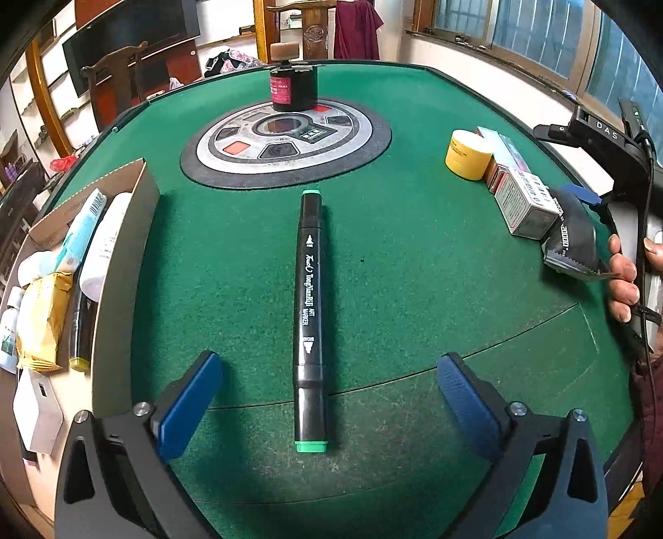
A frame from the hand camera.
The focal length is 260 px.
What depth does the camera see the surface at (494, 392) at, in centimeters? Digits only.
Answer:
6.9
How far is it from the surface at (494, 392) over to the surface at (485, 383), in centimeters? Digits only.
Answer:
0.6
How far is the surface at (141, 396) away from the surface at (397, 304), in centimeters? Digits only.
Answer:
14.6
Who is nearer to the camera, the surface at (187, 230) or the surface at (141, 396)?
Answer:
surface at (141, 396)
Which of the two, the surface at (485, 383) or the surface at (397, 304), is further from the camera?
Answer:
surface at (397, 304)
